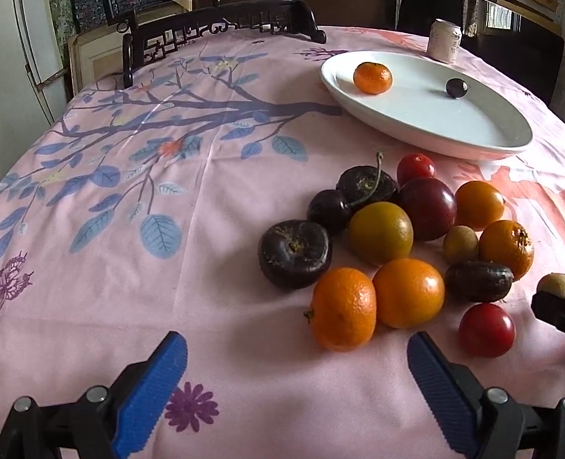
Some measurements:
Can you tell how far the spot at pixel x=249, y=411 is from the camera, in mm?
115 millimeters
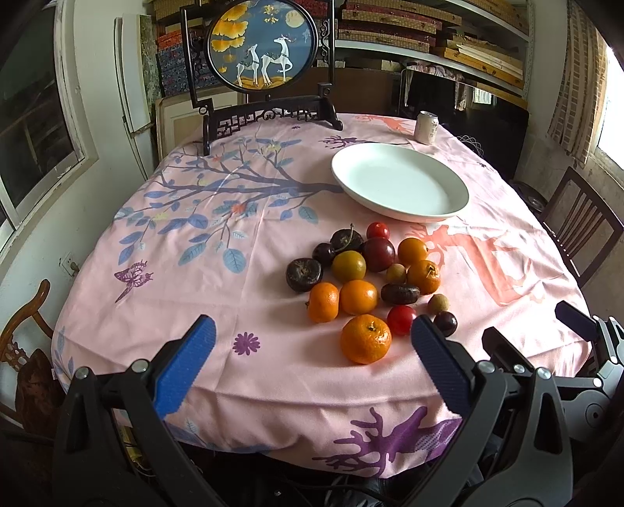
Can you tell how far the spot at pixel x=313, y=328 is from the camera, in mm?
227 millimeters
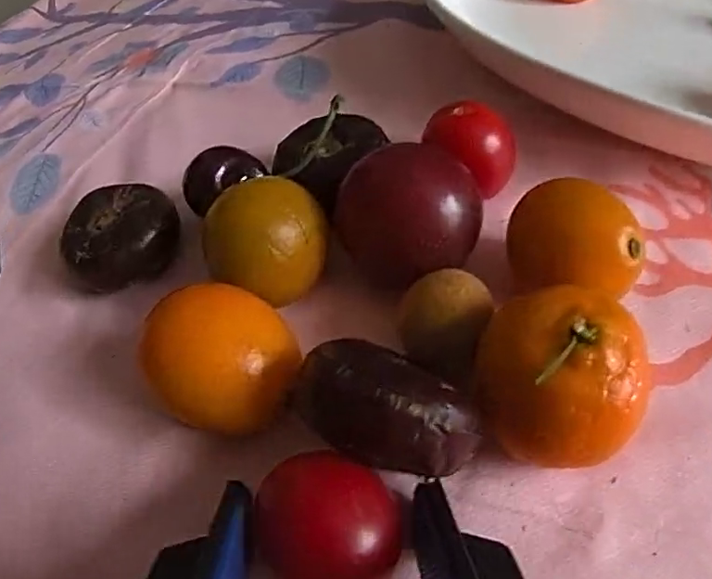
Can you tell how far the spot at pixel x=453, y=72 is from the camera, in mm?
236 millimeters
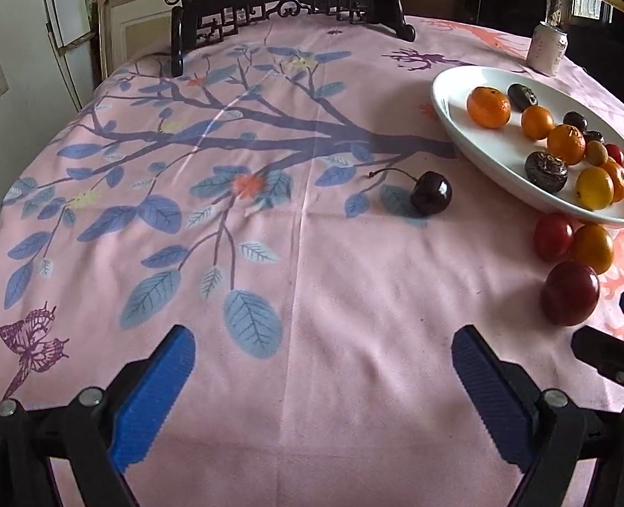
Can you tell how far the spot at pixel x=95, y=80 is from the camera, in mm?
1133 millimeters
